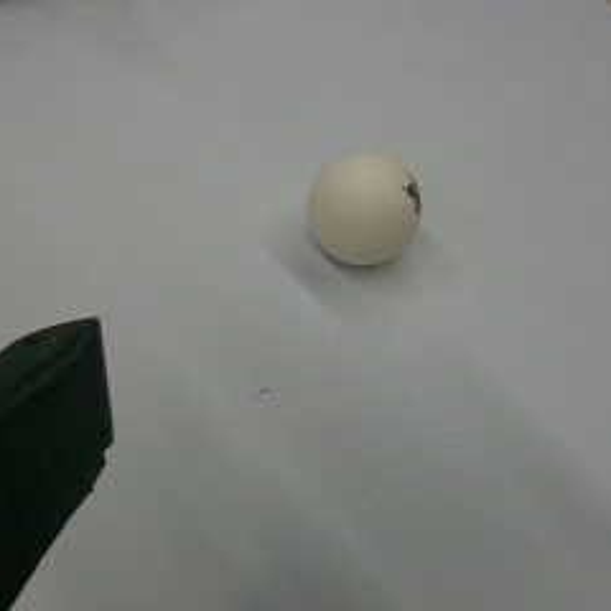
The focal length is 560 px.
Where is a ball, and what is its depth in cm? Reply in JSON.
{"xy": [365, 207], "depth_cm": 18.0}
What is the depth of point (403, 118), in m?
0.265
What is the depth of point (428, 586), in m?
0.141
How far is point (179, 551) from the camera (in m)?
0.138
